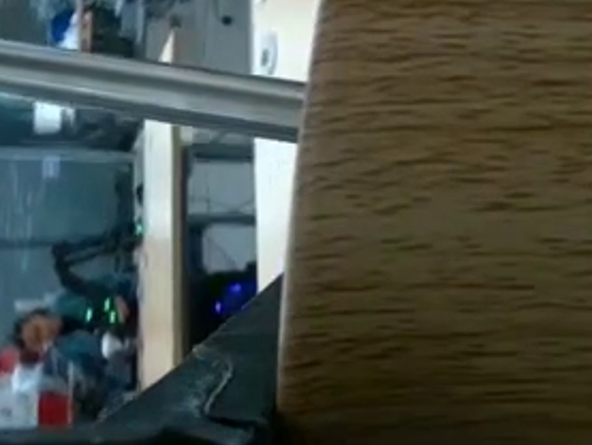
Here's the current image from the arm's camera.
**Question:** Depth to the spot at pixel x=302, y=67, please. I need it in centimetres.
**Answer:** 101.8 cm

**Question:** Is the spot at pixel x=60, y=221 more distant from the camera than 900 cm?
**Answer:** No

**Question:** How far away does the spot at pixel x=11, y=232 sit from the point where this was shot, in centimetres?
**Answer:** 380.9 cm

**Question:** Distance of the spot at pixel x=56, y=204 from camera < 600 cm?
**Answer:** Yes

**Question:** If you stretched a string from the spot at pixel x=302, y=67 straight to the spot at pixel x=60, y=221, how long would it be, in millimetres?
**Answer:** 3079 mm

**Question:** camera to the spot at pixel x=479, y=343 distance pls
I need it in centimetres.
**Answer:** 6.1 cm

